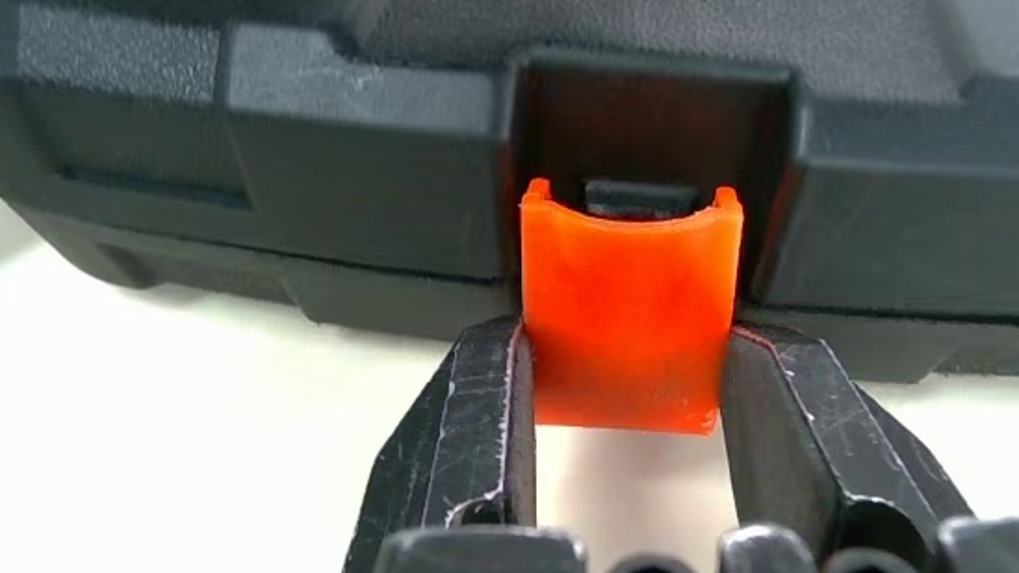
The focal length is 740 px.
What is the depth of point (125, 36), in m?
0.096
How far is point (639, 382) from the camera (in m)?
0.101
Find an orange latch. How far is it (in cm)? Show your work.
Position in the image: (628, 299)
Opposite edges: (523, 302), (731, 311)
Size in the image = √((731 − 523)² + (311 − 302)²) = 208 px
Actual size ≈ 2.7 cm
Depth = focal length × actual size / size in the image = 740 × 2.7 / 208 = 9.6 cm
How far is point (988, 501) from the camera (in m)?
0.125
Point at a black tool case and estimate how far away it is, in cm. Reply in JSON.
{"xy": [294, 99], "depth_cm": 9.1}
